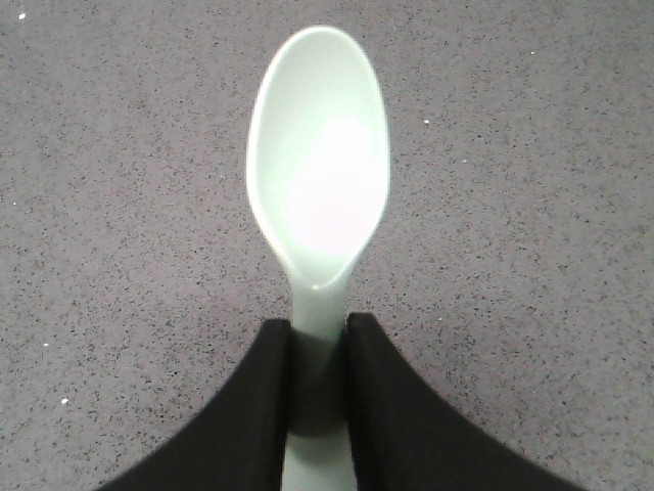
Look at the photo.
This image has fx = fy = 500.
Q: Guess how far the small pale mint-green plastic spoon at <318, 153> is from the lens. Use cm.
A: 14.6 centimetres
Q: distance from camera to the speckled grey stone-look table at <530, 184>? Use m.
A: 0.437 metres
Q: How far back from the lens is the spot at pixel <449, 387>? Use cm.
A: 36.6 centimetres
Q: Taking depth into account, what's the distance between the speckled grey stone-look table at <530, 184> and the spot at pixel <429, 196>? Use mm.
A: 87 millimetres
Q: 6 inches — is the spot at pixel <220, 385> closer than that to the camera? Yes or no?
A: no
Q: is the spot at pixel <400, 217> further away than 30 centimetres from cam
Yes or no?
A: yes
